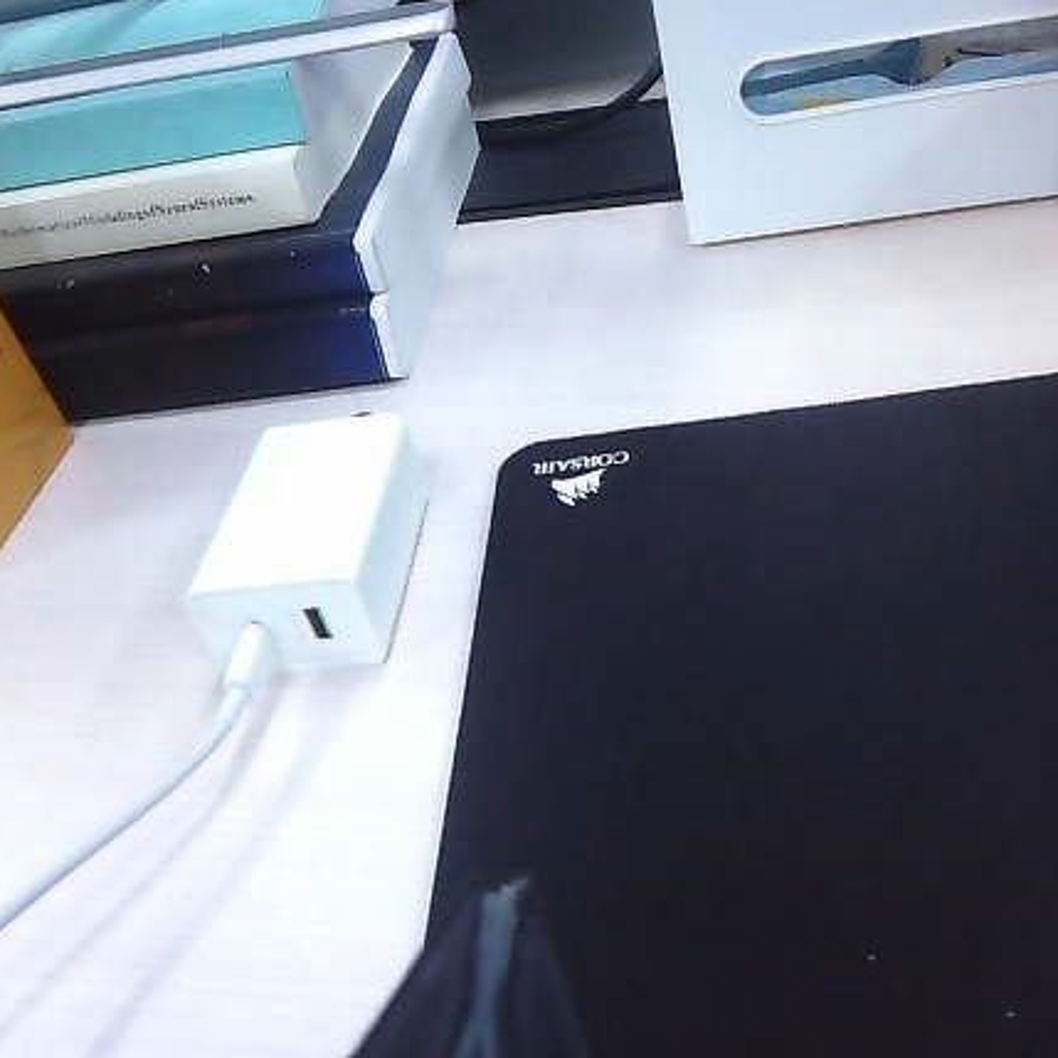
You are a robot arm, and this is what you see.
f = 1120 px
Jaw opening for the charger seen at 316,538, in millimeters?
51 mm.
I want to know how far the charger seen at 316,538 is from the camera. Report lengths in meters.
0.287 m.
